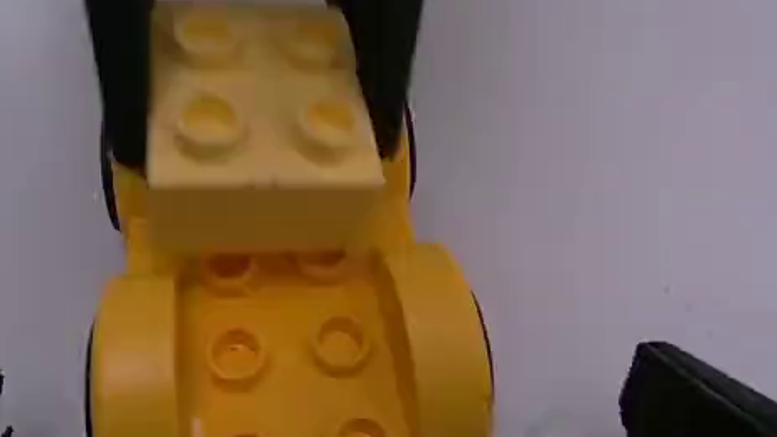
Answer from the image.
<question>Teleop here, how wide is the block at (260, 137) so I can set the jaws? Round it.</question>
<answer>roughly 3 centimeters</answer>
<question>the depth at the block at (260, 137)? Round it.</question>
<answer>roughly 9 centimeters</answer>
